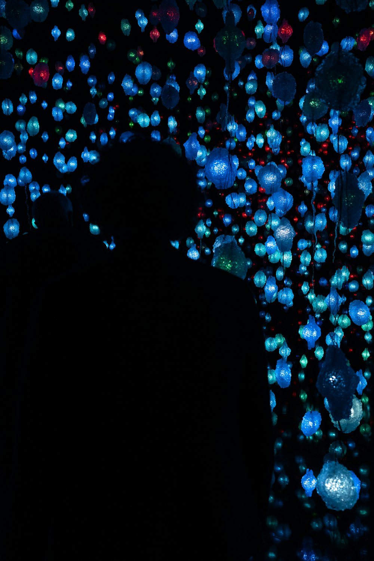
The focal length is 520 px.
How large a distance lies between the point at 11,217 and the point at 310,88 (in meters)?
3.22

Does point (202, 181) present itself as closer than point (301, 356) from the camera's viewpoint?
Yes

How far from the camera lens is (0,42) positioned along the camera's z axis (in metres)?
3.25

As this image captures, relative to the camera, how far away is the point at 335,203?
2459mm

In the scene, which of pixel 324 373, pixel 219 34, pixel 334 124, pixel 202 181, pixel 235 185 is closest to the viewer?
pixel 202 181

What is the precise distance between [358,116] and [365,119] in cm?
5

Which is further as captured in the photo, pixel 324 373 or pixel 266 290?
pixel 266 290

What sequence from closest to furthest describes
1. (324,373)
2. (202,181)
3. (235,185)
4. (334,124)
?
(202,181) < (324,373) < (334,124) < (235,185)

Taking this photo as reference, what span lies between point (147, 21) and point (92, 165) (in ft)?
15.4

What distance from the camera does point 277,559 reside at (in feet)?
7.61

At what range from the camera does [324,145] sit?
215 inches

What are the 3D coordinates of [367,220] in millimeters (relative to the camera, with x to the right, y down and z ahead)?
(1886, -629, 5473)

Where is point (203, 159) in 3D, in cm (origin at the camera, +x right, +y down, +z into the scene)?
(13, -91, 396)

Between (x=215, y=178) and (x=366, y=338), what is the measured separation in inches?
125

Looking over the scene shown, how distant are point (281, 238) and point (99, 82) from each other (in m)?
2.91

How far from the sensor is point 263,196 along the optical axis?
5.50 meters

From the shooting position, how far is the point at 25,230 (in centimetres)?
541

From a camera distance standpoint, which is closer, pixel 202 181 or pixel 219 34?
pixel 202 181

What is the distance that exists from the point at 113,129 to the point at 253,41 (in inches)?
67.9

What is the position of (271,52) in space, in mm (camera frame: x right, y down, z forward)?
(533, -1441, 3303)

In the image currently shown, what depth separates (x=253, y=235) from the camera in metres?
4.66

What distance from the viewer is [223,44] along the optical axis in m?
2.45

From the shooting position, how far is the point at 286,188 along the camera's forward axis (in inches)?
210
